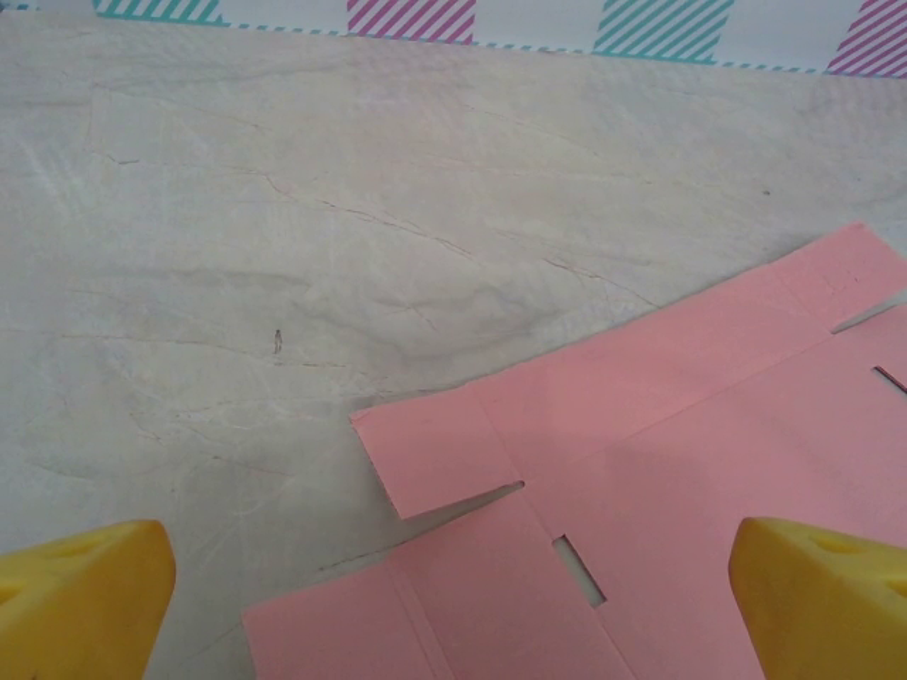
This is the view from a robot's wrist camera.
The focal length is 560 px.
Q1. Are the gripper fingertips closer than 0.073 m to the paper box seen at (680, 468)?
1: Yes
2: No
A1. 2

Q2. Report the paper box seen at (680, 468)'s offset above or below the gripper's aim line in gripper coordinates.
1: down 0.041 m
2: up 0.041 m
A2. 1

